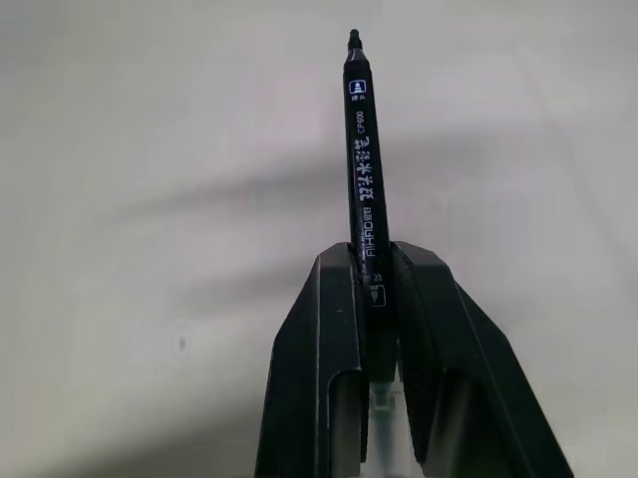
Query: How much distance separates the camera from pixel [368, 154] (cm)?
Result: 9.7 cm
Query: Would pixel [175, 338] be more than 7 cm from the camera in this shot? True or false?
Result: true
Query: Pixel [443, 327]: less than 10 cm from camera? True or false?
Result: true
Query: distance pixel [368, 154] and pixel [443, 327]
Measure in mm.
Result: 49 mm
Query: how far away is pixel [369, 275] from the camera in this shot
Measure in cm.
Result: 8.7 cm
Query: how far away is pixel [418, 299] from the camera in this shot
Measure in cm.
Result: 7.0 cm
